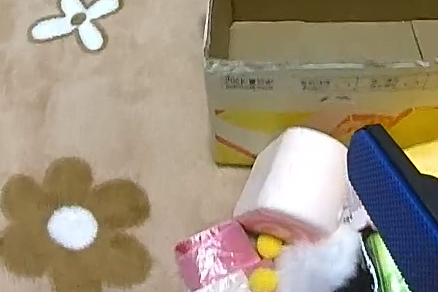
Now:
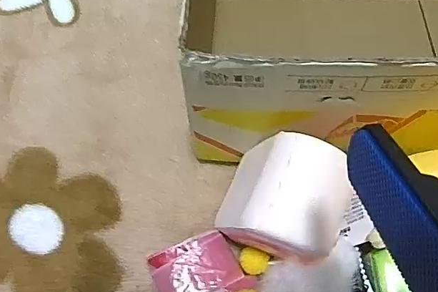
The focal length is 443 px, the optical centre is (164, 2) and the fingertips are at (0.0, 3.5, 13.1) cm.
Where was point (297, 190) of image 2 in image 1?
[304, 178]
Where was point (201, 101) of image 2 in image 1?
[221, 105]
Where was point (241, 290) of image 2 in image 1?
[257, 270]
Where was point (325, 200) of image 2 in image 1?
[329, 186]
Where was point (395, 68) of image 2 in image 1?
[380, 69]
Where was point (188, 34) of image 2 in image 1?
[210, 46]
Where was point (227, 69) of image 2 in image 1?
[243, 73]
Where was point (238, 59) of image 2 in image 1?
[251, 64]
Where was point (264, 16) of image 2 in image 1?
[273, 37]
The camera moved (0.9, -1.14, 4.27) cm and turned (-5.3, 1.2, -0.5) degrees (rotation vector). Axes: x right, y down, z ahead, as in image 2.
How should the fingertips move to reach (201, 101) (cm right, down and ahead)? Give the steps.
Match in image 1: (221, 105)
Lens distortion: small
With the camera's turn undone = (221, 105) rotated by (5.3, -1.2, 0.5) degrees = (210, 63)
Shift in y = 63 - 101 = -38 px
Pixels from centre = 63 - 2 = 61 px
Depth = (focal length · move down - pixels from centre · move ahead) / shift = (443 · (-1.14) - 61 · 4.27) / (-38) = (-505.02 - 260.47) / (-38) = -765.49 / (-38) = 20.1 cm
Right of the camera = (x - centre x) · depth / focal length = (201 - 164) · 20.1 / 443 = 1.7 cm
Down from the camera = (y - centre y) · depth / focal length = (101 - 2) · 20.1 / 443 = 4.5 cm
From the fingertips = (right, down, depth) - fingertips = (1.7, 4.5, 20.1) - (0.0, 3.5, 13.1) = (1.7, 1.0, 7.0) cm
Between the fingers? no
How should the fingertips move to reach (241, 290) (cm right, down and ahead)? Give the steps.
Match in image 1: (257, 270)
Lens distortion: too large to triangulate
Estimated depth ≈ 17.6 cm
Right of the camera ≈ 3.6 cm
Down from the camera ≈ 13.7 cm
From the fingertips = (right, down, depth) - fingertips = (3.6, 13.7, 17.6) - (0.0, 3.5, 13.1) = (3.6, 10.2, 4.5) cm
Between the fingers? no
